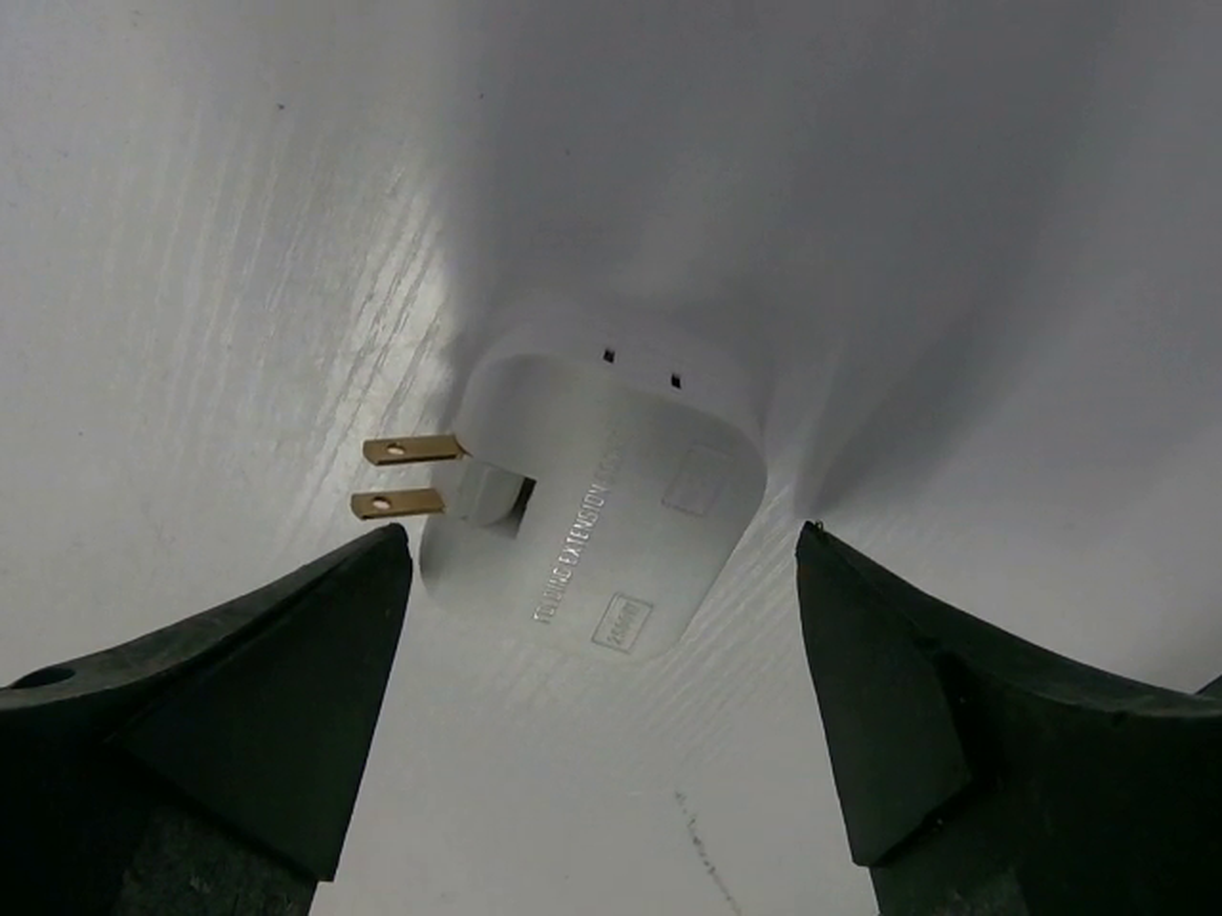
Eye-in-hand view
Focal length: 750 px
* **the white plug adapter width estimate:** 5.6cm
